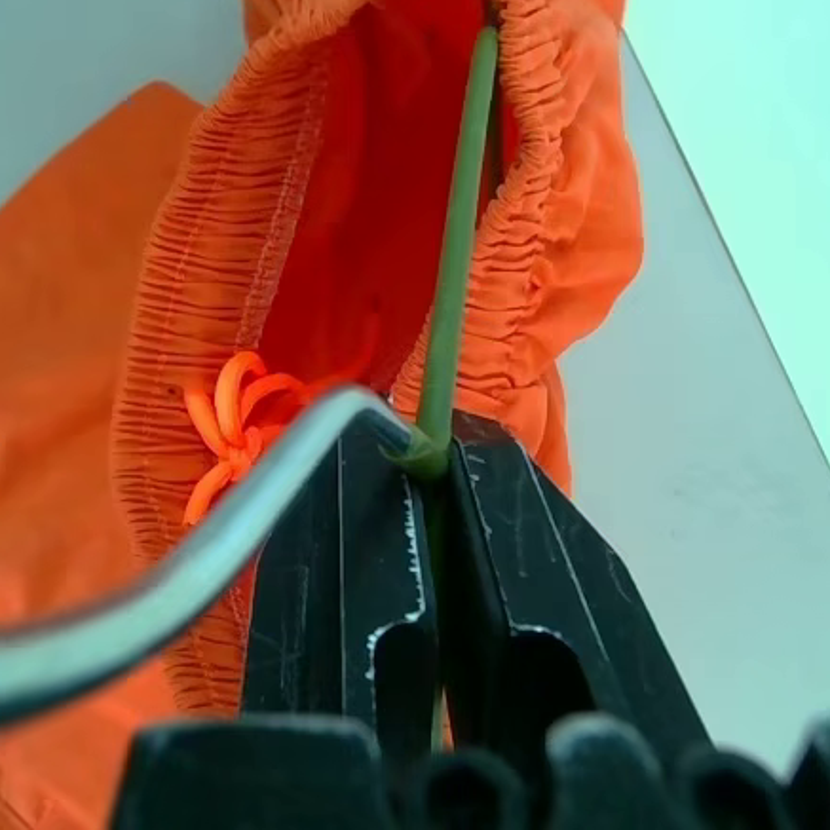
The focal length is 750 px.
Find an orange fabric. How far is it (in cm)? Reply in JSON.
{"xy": [245, 270], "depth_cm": 16.0}
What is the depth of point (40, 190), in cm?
28.0
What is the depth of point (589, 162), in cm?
12.4
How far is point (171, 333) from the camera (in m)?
0.149
